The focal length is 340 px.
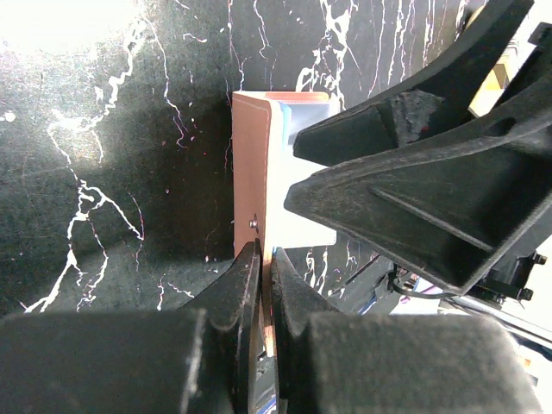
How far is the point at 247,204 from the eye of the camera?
0.507 ft

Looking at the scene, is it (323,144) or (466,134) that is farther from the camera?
(323,144)

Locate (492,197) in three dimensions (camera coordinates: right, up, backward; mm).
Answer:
(76, 4, -115)

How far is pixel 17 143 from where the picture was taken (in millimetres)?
118

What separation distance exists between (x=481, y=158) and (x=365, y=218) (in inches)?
1.76

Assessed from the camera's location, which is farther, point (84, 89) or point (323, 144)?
point (323, 144)

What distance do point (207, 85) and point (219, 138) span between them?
2.8 cm

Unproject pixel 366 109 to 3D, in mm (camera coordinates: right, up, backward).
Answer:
(50, 52, -175)

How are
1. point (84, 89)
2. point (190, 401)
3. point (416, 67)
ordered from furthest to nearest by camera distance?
1. point (416, 67)
2. point (84, 89)
3. point (190, 401)

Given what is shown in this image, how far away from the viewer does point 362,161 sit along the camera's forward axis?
0.413 ft

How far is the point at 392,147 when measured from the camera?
7.25 inches

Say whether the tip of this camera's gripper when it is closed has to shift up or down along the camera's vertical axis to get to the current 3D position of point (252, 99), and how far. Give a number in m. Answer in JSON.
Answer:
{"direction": "up", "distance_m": 0.061}

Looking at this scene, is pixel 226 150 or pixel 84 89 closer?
pixel 84 89

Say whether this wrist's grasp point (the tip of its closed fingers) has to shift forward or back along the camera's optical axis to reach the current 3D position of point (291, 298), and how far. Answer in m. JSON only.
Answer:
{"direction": "back", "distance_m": 0.063}

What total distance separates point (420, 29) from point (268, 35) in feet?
0.69

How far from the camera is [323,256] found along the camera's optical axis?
306mm

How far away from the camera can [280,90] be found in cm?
20.7

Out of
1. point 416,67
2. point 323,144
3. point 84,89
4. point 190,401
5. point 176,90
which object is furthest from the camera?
point 416,67

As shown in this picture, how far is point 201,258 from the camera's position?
199 mm

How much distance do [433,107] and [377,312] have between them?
35.8 cm

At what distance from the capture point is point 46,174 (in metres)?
0.13

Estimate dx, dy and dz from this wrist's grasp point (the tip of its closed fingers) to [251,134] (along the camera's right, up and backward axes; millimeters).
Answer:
(-6, 48, 15)

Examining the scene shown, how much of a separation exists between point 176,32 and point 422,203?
126mm

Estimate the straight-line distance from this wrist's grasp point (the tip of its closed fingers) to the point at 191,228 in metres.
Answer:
0.06

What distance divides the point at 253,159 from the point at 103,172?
65mm

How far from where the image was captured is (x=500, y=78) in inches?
16.23

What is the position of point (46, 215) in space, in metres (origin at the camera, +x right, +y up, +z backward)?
(-0.088, -0.002, -0.132)
